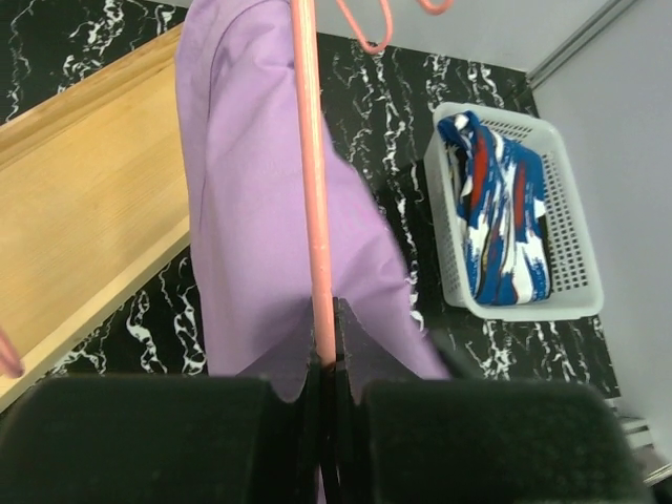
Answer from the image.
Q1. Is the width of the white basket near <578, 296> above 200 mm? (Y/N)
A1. Y

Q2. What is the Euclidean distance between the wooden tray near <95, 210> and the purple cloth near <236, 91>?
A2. 0.423 m

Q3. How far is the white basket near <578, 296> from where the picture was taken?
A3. 0.659 m

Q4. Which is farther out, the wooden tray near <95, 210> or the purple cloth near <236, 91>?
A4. the wooden tray

